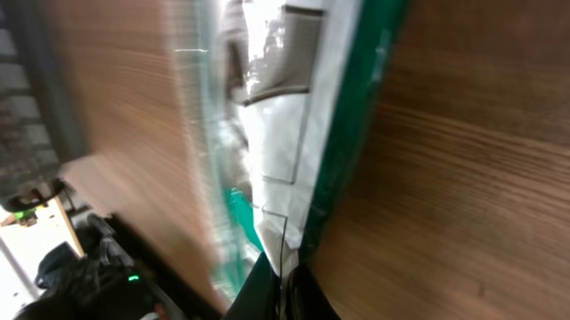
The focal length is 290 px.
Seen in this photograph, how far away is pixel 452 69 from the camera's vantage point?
0.092 meters

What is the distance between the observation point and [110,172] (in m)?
0.378

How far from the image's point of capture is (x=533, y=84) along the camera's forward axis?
0.266ft

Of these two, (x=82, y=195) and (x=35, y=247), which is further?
(x=35, y=247)

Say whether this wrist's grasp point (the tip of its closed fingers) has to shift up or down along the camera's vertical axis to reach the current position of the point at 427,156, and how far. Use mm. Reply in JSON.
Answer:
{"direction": "up", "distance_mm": 36}

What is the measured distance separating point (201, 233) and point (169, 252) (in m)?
0.113

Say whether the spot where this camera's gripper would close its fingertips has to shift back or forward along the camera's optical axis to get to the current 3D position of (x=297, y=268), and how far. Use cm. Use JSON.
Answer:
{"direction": "back", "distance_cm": 1.7}

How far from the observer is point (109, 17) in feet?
0.742

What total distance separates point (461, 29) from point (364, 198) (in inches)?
2.98

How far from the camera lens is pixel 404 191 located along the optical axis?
0.119 m

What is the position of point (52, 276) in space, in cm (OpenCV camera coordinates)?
(-168.6, 86.5, 209.4)

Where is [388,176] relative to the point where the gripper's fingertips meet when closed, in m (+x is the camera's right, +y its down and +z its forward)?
(0.045, -0.028, 0.026)

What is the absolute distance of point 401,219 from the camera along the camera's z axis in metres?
0.125

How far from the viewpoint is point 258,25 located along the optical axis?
0.117 metres

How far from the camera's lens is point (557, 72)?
77 millimetres

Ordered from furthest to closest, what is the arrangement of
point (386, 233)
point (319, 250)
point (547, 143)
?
point (319, 250) > point (386, 233) > point (547, 143)

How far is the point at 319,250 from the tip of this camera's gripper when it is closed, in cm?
7.8

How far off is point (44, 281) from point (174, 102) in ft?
8.847

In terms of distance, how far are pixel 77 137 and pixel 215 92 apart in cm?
33.3

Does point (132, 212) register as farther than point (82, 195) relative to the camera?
No

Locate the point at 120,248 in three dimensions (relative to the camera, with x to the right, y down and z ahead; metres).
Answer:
(-0.225, 0.124, 0.398)

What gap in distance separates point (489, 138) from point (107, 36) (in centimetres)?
27.6

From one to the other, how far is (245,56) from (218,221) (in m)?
0.142

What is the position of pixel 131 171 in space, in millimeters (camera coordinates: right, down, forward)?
(-170, 14, 324)

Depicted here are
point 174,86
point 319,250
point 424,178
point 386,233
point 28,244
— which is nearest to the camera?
point 424,178

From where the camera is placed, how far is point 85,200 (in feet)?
1.853

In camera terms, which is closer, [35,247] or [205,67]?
[205,67]
